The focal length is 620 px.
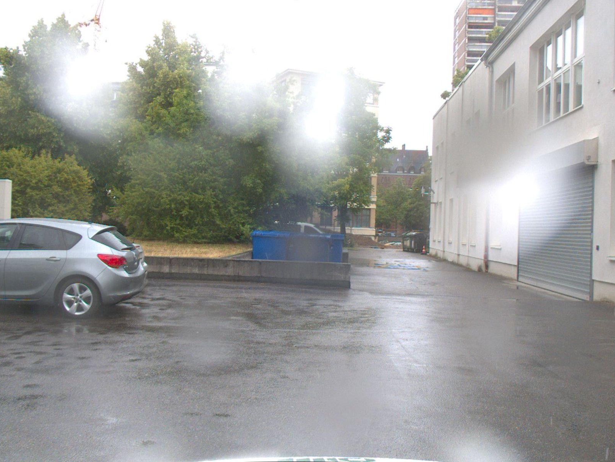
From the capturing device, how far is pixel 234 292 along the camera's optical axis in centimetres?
1375

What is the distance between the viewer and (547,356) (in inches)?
309

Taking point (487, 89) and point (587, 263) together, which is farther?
point (487, 89)

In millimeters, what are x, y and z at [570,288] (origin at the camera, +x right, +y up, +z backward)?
(7038, -1464, -16768)

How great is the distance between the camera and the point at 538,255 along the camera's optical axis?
1965cm

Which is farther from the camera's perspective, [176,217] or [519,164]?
[176,217]

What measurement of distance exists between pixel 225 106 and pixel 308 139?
142 inches

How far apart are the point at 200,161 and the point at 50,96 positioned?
740 inches

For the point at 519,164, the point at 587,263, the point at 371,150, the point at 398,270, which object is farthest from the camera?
the point at 371,150

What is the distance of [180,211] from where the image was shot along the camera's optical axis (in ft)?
78.8

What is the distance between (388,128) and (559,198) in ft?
125

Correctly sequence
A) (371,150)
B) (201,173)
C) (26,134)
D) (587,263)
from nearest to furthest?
(587,263), (201,173), (26,134), (371,150)

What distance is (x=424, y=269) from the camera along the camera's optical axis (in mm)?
26983

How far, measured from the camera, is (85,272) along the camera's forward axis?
9.62 metres

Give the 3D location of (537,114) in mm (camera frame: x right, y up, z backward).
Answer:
(7624, 3692, -20782)

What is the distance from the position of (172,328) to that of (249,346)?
1.57 meters

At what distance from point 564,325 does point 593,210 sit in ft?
18.9

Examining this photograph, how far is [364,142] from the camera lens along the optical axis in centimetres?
5323

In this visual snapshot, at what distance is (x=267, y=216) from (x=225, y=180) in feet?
8.51

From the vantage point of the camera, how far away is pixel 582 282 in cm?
1599

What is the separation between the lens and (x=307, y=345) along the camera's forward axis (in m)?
8.59

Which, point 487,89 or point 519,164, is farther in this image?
point 487,89

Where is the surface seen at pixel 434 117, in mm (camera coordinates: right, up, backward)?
(8416, 7132, -41147)
